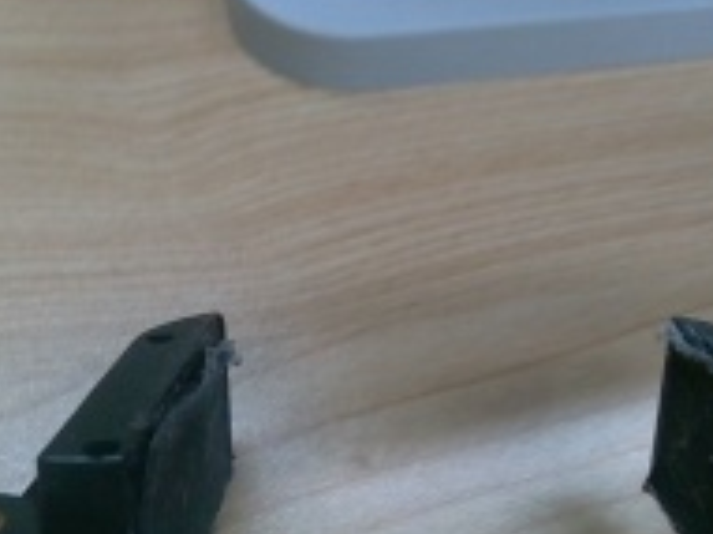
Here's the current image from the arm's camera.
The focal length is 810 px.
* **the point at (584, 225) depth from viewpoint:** 140 mm
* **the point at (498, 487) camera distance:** 112 mm
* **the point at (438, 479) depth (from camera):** 112 mm
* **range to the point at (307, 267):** 131 mm
